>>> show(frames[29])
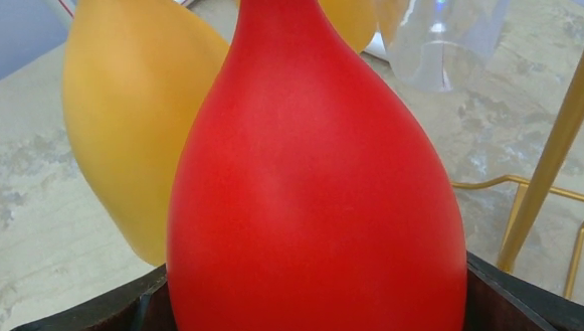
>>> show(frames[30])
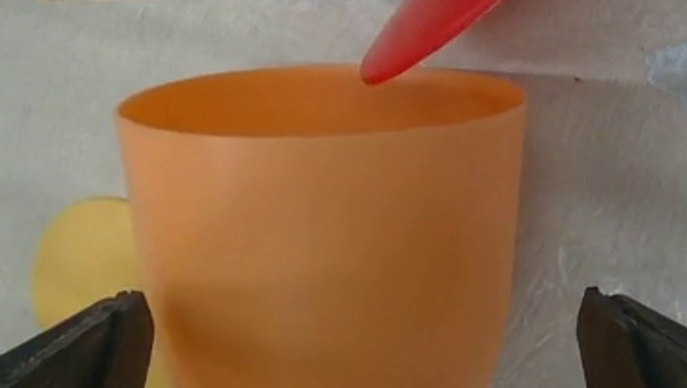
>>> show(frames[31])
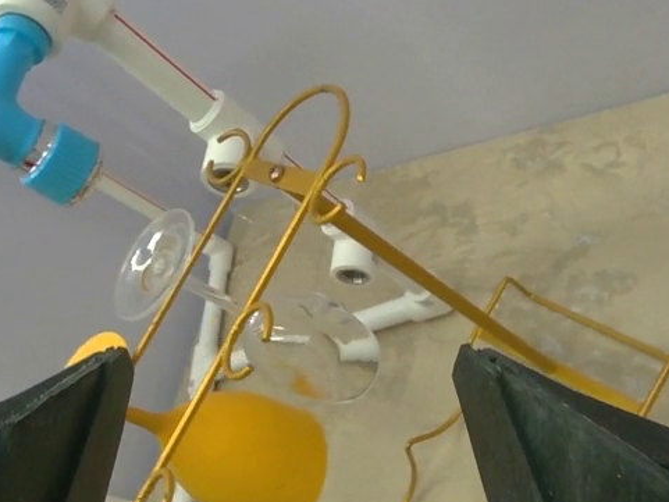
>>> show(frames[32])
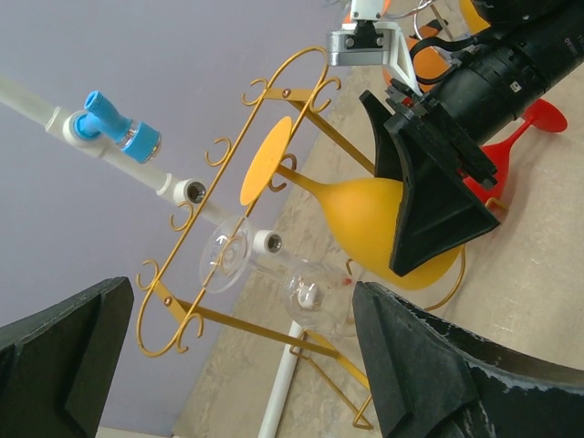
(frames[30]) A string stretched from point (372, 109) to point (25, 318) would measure 6.6 inches.
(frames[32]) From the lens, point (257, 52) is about 30.5 inches away.
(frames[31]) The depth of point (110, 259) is 32.7 inches.
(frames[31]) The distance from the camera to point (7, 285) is 28.6 inches.
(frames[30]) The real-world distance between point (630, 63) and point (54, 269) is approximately 7.5 inches.
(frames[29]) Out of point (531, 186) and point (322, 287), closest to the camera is point (322, 287).
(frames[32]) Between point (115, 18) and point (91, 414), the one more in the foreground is point (91, 414).
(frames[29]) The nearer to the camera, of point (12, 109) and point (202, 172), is point (202, 172).
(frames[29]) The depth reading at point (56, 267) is 17.6 inches.
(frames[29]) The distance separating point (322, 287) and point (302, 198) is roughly 0.6 inches.
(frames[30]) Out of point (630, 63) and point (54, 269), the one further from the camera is point (54, 269).
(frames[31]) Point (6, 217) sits 28.9 inches from the camera.
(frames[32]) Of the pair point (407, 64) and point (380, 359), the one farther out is point (407, 64).
